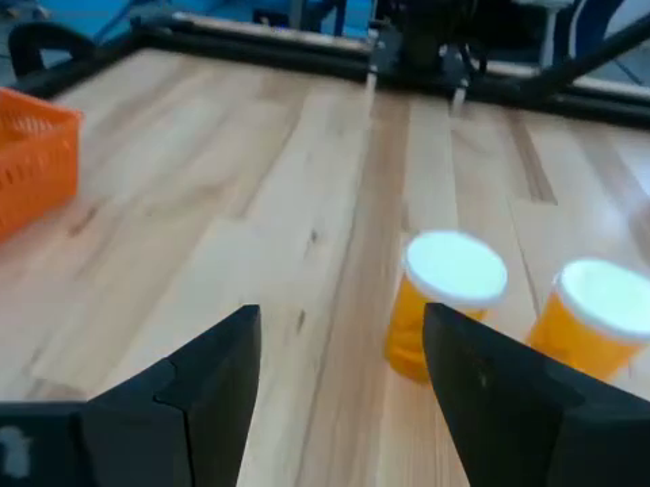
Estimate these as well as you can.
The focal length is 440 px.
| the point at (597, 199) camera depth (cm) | 39.2 |
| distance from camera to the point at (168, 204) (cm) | 31.2 |
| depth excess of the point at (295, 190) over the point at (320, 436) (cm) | 15.2 |
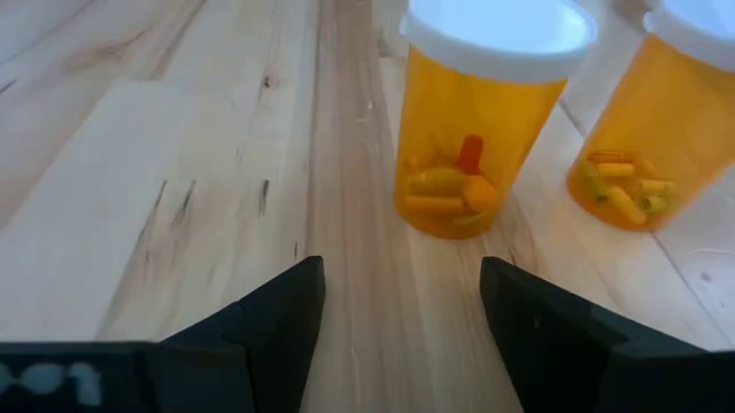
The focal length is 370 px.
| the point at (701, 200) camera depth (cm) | 14.3 |
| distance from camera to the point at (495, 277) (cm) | 9.3 |
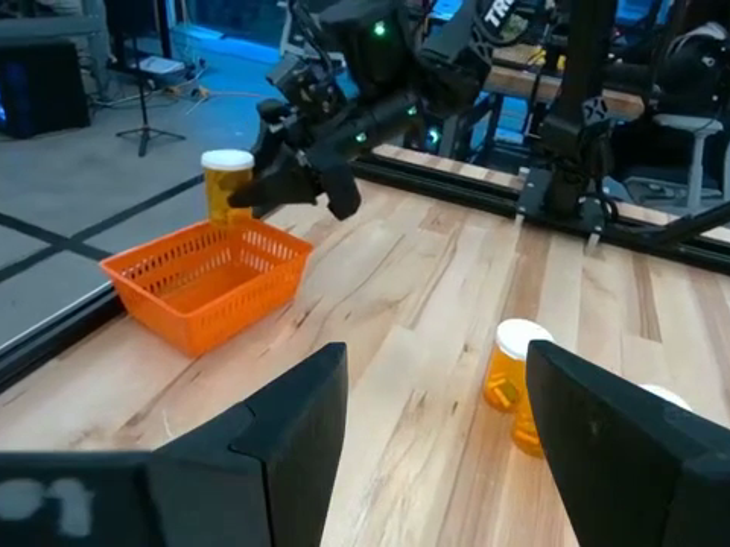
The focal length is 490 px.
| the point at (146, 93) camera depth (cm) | 365.7 |
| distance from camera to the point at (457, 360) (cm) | 43.9 |
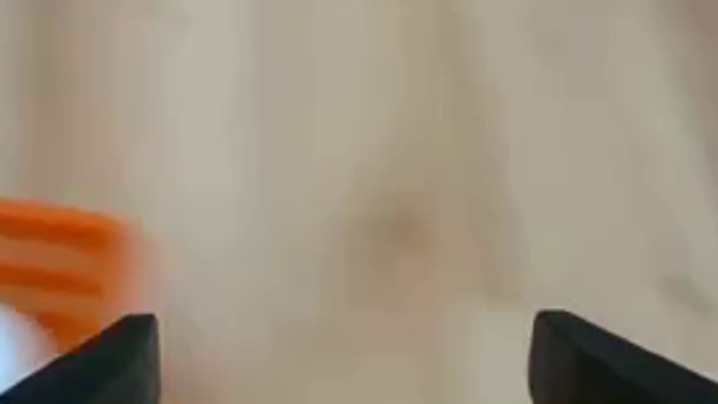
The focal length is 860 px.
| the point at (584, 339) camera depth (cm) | 9.6 |
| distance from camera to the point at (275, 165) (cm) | 29.7 |
